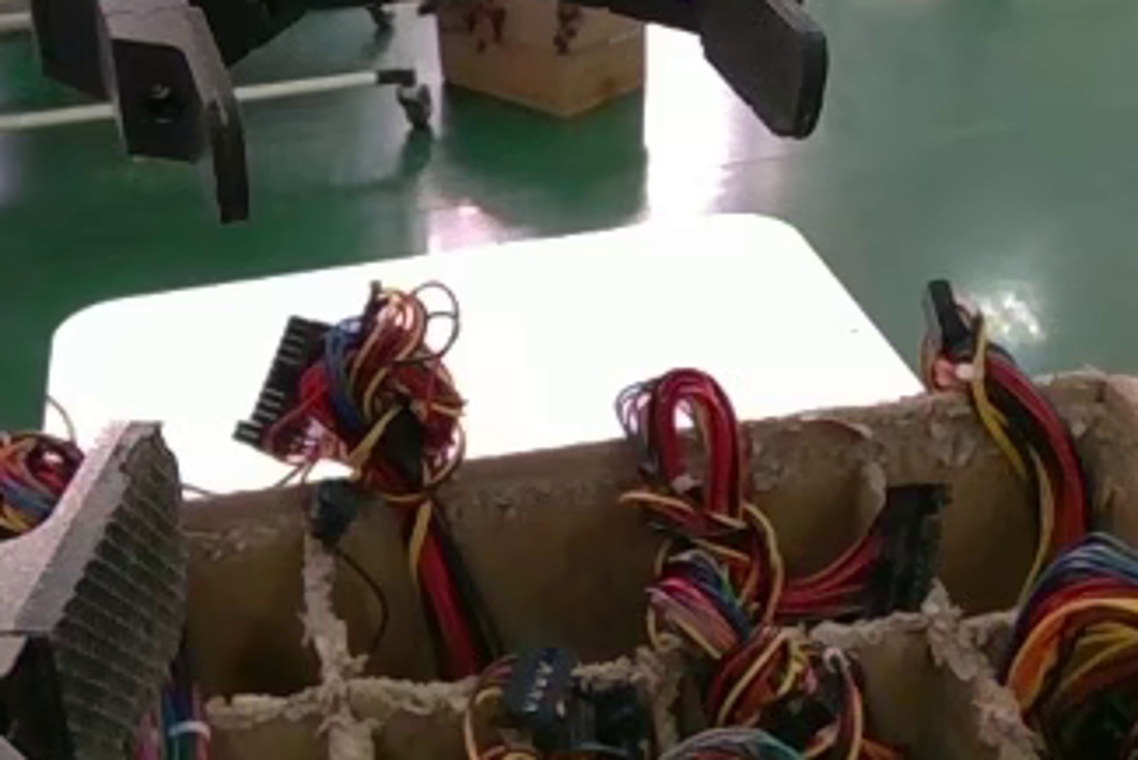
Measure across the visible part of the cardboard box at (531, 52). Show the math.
Physical size ≈ 42.5 cm
Edges: (438, 31), (643, 77)
Size in the image = √((643 - 438)² + (77 - 31)²) = 210 px
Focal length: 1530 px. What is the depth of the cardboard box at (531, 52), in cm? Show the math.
Distance from the camera = focal length × physical size / size in the image = 1530 × 42.5 / 210 = 309.6 cm
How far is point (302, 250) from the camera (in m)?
2.653
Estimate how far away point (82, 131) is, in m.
3.140
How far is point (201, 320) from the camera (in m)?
1.126
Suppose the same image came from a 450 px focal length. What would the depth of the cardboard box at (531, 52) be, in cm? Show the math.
Distance from the camera = focal length × physical size / size in the image = 450 × 42.5 / 210 = 91.1 cm
